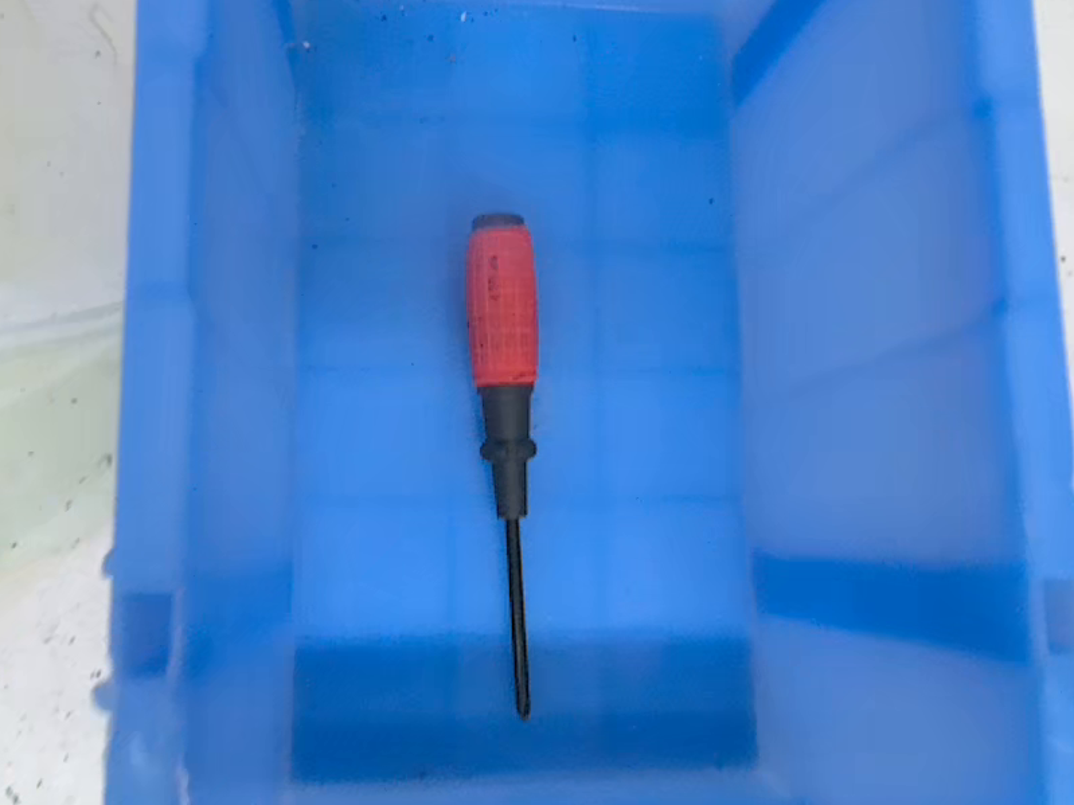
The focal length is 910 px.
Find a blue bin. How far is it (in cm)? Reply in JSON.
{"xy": [905, 192], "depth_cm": 17.8}
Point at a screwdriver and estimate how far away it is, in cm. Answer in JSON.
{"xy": [503, 418], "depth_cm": 23.6}
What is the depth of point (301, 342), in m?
0.245
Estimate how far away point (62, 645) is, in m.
0.233
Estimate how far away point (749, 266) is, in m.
0.256
